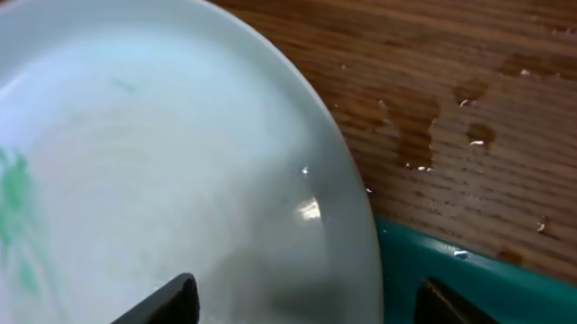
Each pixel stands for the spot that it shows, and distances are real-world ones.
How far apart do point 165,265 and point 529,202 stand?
13.3 centimetres

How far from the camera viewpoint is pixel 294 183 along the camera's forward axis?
12.7cm

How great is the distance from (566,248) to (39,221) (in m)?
0.195

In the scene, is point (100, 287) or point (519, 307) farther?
point (100, 287)

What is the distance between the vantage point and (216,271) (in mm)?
133

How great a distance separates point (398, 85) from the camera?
14.2cm

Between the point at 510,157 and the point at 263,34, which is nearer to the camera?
the point at 510,157

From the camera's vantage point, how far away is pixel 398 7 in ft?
0.481

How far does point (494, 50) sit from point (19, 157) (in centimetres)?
19.1

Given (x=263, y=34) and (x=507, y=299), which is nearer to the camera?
(x=507, y=299)

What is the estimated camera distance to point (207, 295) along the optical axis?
132 mm

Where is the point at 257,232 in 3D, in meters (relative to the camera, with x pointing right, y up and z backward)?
(-0.011, -0.025, -0.130)

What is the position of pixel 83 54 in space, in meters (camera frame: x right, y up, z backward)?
(-0.077, 0.041, -0.142)

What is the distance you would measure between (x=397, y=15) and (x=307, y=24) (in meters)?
0.037

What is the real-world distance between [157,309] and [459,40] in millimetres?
136

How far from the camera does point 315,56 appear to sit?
15.1 cm

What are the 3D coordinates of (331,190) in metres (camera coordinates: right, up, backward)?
(0.015, -0.009, -0.122)

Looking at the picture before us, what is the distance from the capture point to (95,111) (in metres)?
0.147

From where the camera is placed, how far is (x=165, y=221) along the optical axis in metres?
0.141

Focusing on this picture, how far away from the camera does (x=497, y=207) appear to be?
12.7 centimetres
